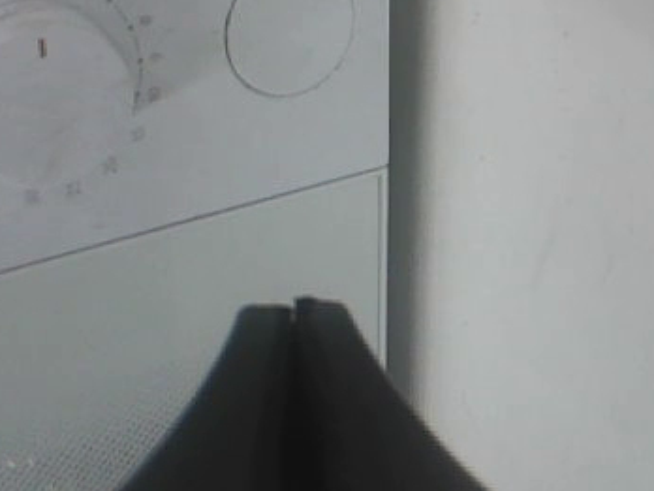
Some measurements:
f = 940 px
> If I'm looking through this camera, how far away is the spot at pixel (448, 72), in cm?
In this image, the depth of the spot at pixel (448, 72) is roughly 25.2 centimetres.
> Along the viewing direction, how far away is the spot at pixel (482, 251), in cm?
From the lens, the spot at pixel (482, 251) is about 25.9 centimetres away.
> Say the depth of the spot at pixel (175, 247). In cm, please.
Along the camera's viewing axis, the spot at pixel (175, 247) is 24.4 centimetres out.
